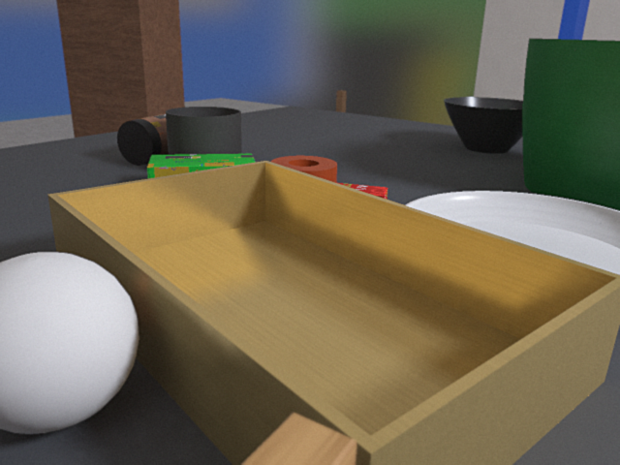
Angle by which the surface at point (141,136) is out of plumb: 0 deg
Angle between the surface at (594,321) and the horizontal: 90 deg
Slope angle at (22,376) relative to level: 77 deg
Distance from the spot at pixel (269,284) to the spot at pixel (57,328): 0.15m
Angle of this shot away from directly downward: 69 deg
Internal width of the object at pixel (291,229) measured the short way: 0.15m
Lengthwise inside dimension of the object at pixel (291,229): 0.25m
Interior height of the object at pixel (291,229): 0.05m
